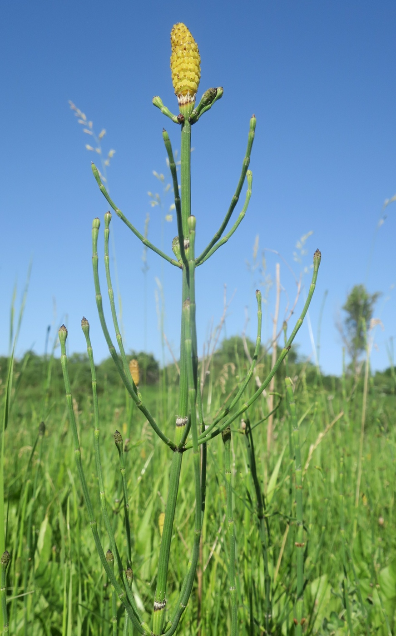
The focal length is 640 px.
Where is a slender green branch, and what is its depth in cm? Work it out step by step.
Location: (298, 507)
Edges: (289, 378), (300, 635)
Span in pixels = √((300 - 289)² + (635 - 378)²) = 257 px
Physical span ≈ 8.8 cm
Distance = focal length × physical span / span in pixels = 640 × 8.8 / 257 = 21.9 cm
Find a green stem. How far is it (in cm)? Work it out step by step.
Location: (99, 470)
Edges: (81, 320), (140, 621)
Span in pixels = √((140 - 81)² + (621 - 320)²) = 307 px
Physical span ≈ 8.1 cm
Distance = focal length × physical span / span in pixels = 640 × 8.1 / 307 = 16.9 cm
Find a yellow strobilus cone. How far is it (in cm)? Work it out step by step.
Location: (184, 63)
Edges: (181, 22), (187, 103)
Span in pixels = √((187 - 181)² + (103 - 22)²) = 81 px
Physical span ≈ 2.2 cm
Distance = focal length × physical span / span in pixels = 640 × 2.2 / 81 = 17.4 cm
